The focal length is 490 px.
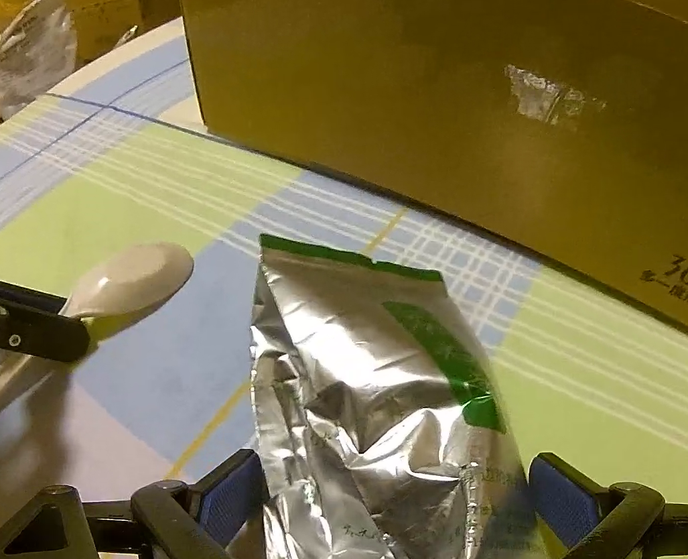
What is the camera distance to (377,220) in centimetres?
25.5

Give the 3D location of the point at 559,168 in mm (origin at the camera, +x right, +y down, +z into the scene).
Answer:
(88, -48, 192)

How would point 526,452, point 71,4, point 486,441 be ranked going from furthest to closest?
point 71,4, point 526,452, point 486,441

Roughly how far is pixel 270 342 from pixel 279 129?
0.587 ft

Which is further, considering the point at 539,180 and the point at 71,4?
the point at 71,4

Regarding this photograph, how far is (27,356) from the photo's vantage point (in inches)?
7.77

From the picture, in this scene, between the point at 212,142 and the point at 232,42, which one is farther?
the point at 212,142

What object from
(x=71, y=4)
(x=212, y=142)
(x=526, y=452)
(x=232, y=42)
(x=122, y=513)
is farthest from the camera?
(x=71, y=4)

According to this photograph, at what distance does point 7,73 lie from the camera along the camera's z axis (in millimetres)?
916

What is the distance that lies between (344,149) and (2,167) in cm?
28.7

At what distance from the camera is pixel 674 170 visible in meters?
0.157

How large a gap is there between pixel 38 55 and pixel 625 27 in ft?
4.063

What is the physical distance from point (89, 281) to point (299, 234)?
4.12 inches

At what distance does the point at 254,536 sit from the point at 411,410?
58mm

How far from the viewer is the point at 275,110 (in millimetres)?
276

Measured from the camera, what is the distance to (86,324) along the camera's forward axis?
20.9 cm

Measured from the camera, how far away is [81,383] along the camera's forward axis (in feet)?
0.618

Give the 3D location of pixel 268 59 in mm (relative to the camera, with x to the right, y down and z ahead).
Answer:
(-42, -120, 253)

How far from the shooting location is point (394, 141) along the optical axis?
24.0 centimetres

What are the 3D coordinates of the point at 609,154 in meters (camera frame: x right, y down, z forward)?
(0.101, -0.052, 0.172)

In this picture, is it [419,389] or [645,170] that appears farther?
[645,170]

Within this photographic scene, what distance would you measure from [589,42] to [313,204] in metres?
0.162

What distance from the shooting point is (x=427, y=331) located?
5.41 inches
